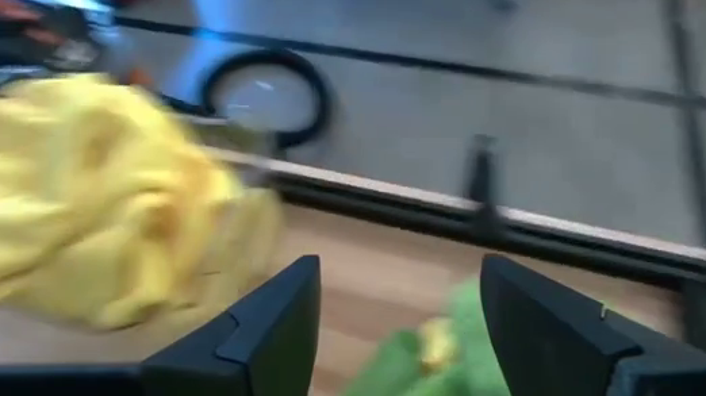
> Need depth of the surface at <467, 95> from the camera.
5.6 ft
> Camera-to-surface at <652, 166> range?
4.6 ft
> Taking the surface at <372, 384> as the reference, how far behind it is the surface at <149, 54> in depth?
5.8 ft
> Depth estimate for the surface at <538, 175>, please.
4.7 ft
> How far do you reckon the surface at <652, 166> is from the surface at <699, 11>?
3.4 ft
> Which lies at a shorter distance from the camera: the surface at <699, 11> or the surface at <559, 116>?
The surface at <559, 116>
